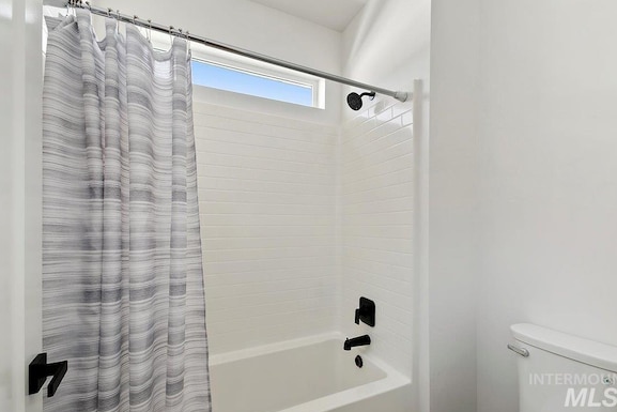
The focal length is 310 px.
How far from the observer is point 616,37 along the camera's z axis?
108cm

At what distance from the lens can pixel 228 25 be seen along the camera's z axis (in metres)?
1.94

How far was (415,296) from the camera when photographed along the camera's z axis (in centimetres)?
145

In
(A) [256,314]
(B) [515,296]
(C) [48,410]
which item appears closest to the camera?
(C) [48,410]

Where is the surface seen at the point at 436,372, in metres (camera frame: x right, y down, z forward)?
(0.60, 0.78, 1.41)

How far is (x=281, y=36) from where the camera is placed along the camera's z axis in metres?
2.08

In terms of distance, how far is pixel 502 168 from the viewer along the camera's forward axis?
1450 millimetres

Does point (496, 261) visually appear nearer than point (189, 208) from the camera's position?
No

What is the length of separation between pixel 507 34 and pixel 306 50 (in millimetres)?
1223

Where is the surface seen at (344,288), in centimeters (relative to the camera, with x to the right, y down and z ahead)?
(25, 57, 210)

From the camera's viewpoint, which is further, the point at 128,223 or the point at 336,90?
the point at 336,90

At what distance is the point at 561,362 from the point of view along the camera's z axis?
1045mm

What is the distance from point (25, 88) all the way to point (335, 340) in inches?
77.2

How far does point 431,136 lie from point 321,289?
4.05 feet

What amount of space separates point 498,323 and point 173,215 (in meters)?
1.51

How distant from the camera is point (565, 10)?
1237 mm

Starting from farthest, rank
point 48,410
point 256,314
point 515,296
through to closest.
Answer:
point 256,314 → point 515,296 → point 48,410

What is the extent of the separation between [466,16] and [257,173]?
143 cm

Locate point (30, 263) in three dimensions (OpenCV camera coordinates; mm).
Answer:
(-594, 124, 675)

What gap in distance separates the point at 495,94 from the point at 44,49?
1.87 meters

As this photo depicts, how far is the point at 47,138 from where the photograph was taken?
34.9 inches

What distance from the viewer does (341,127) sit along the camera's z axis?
7.30 ft
